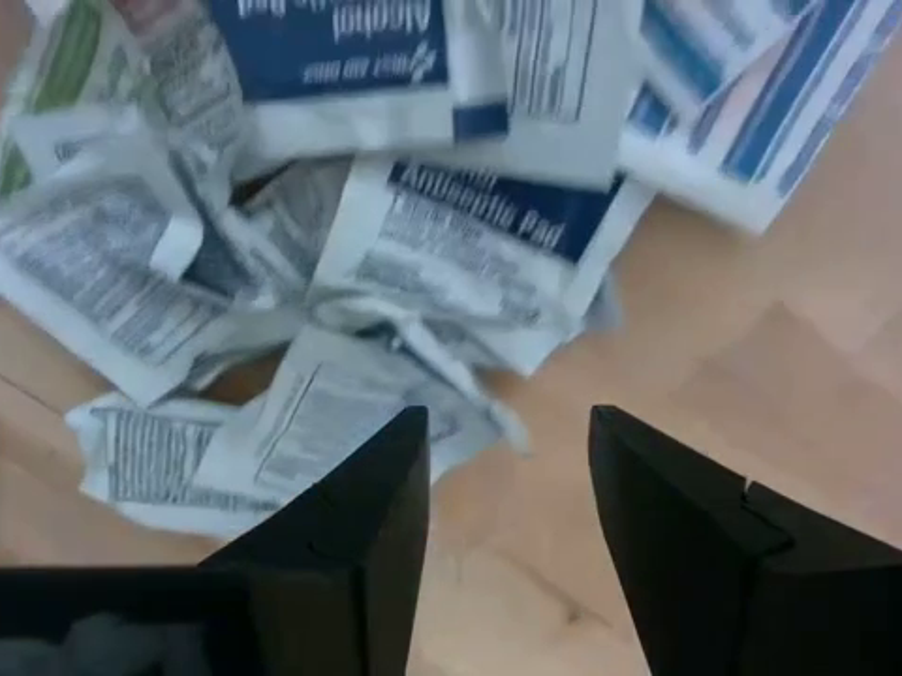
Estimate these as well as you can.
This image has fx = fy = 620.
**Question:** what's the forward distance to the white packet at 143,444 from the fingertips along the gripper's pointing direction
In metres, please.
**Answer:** 0.025 m.

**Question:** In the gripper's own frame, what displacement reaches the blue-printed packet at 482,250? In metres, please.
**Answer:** 0.008 m left, then 0.031 m up, then 0.017 m forward.

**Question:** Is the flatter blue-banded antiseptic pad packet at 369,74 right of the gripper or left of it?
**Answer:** Left.

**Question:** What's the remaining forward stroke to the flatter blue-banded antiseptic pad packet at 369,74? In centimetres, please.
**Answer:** 1.5 cm.

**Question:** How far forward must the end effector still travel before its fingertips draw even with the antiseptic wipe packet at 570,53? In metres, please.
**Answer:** 0.011 m.

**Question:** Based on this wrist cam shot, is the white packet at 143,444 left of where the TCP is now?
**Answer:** Yes.

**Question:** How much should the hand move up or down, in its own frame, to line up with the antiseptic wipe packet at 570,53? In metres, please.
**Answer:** 0.064 m up.

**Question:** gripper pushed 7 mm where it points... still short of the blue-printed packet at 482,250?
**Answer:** Yes.

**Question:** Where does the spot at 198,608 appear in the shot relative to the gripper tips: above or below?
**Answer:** Below.

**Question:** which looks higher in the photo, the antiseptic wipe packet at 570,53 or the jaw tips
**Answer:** The antiseptic wipe packet at 570,53.

